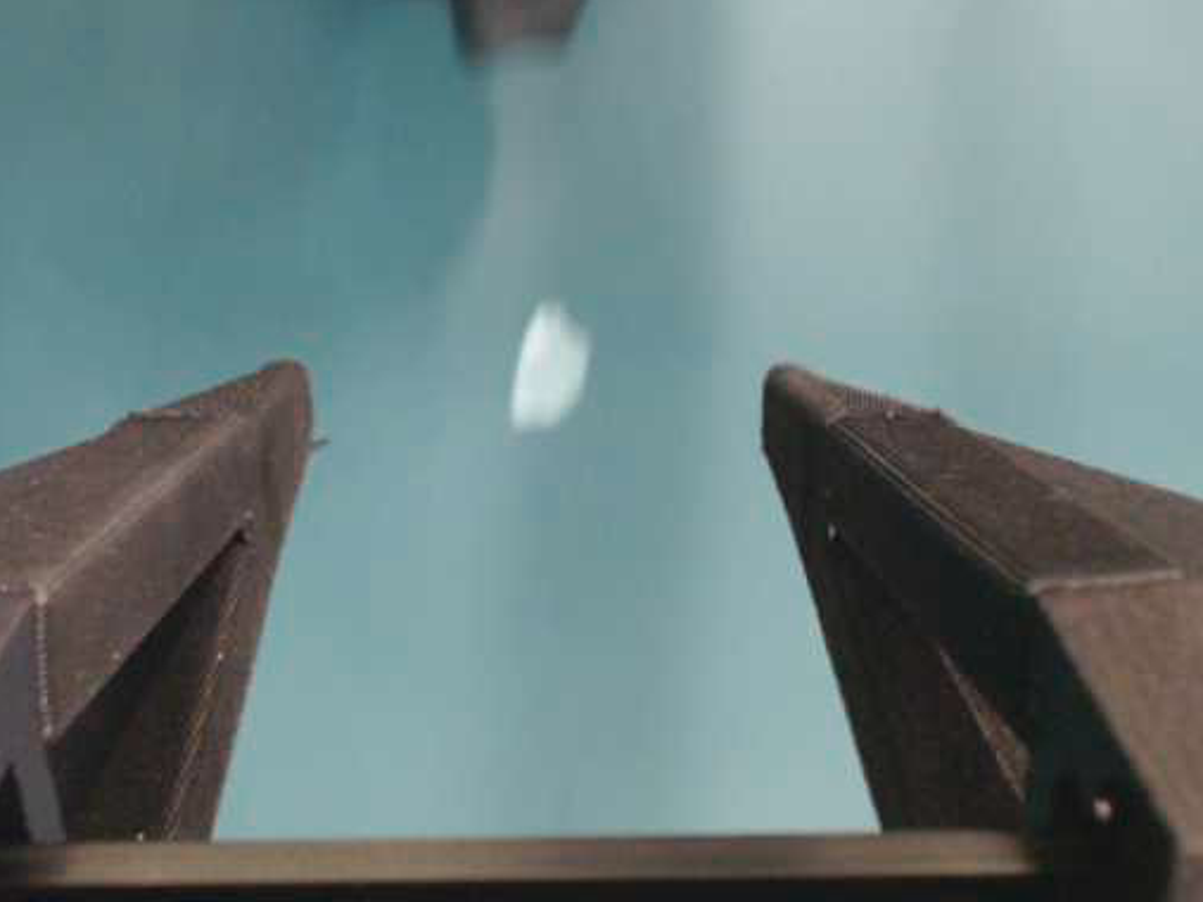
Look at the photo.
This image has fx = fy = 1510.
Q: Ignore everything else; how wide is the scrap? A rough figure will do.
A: 13 millimeters
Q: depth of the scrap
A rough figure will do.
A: 265 millimeters
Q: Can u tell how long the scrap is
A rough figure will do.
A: 22 millimeters
